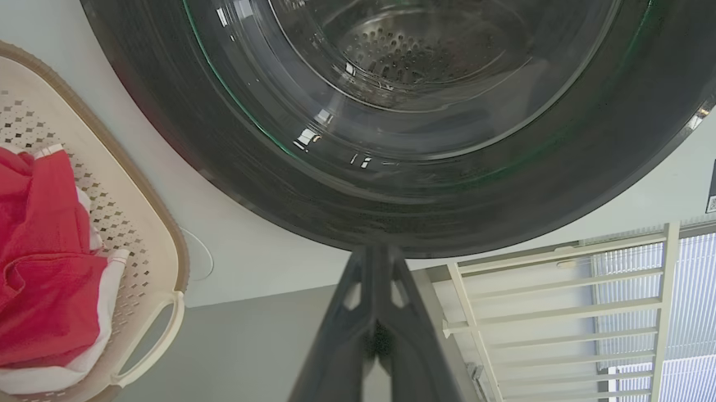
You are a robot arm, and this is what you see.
Tell me by how much point 215,226 is farther from the camera than point 662,213. Roughly is fine. Reply in plain English. Estimated 10 cm.
How much distance lies between point 380,194 and point 593,77, point to point? Roughly is fine. Reply in plain English. 20 cm or so.
Tell which is farther away: point 93,295 or point 191,19. Reply in plain English. Point 93,295 is the more distant one.
Give the depth of point 708,157 relative to the camera. Roughly is fine. Reply in plain English. Looks like 34 cm.
